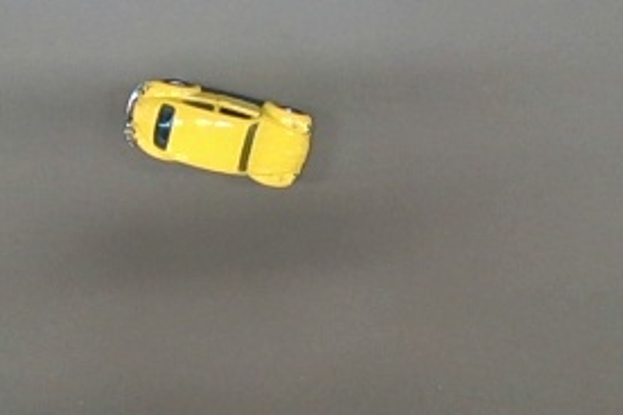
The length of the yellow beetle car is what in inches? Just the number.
4.3

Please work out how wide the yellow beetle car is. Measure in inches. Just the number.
1.8

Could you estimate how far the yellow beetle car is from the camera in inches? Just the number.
19.6

